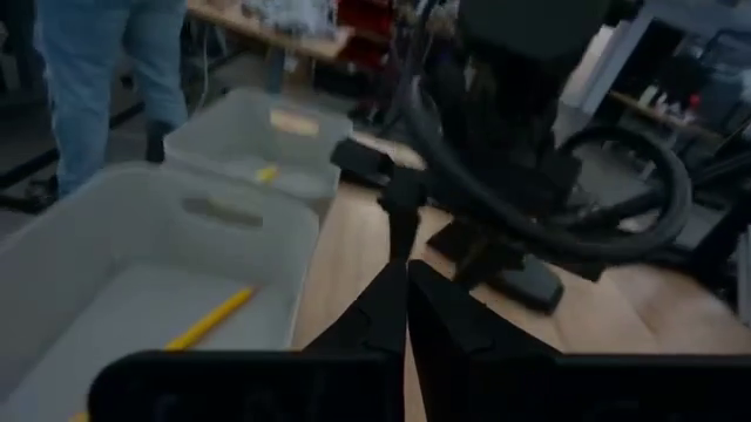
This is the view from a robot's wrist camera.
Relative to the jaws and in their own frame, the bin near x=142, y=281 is 175 mm to the left, 79 mm down and 134 mm forward.
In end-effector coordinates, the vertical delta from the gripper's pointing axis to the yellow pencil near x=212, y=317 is 96 mm down.
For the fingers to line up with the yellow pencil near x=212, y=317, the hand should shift 121 mm to the left.
